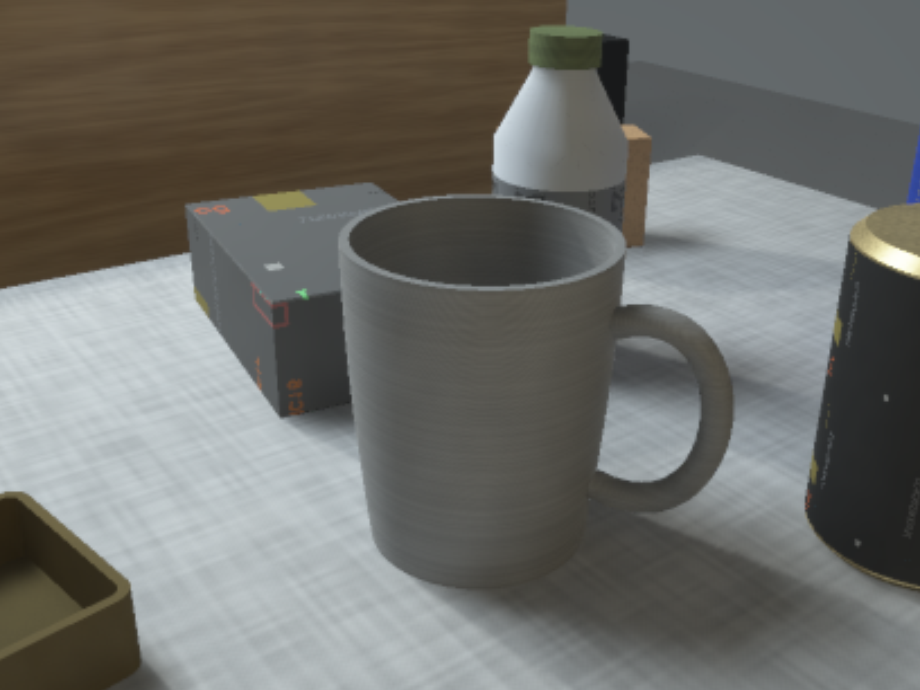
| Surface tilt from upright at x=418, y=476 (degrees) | 5 degrees |
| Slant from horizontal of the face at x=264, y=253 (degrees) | 0 degrees |
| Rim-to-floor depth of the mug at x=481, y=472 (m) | 0.101 m |
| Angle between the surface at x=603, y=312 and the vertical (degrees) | 2 degrees |
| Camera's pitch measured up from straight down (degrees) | 65 degrees |
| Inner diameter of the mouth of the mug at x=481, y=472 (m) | 0.081 m |
